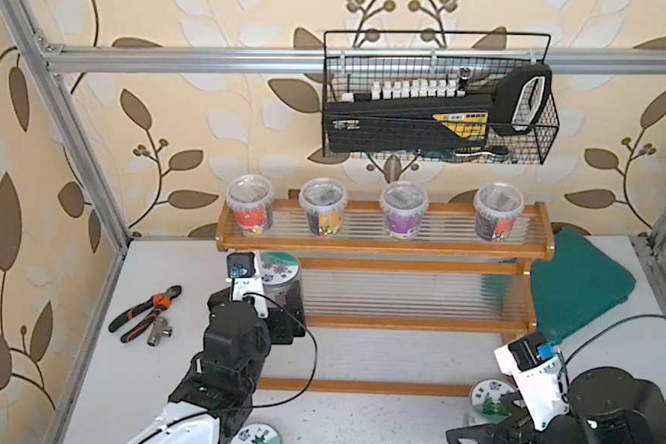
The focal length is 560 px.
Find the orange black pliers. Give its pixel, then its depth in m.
(151, 313), 1.098 m
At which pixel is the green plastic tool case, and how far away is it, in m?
(572, 290), 0.768 m
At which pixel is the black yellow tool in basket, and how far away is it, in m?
(457, 116), 0.826 m
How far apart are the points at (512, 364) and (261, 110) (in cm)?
69.1
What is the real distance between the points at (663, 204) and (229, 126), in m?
0.902
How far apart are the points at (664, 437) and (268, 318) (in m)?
0.486
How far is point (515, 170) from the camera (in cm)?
113.0
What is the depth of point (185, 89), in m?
0.995
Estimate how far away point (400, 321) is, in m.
0.905
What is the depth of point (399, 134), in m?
0.862
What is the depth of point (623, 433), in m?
0.463
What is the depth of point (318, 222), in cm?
81.0
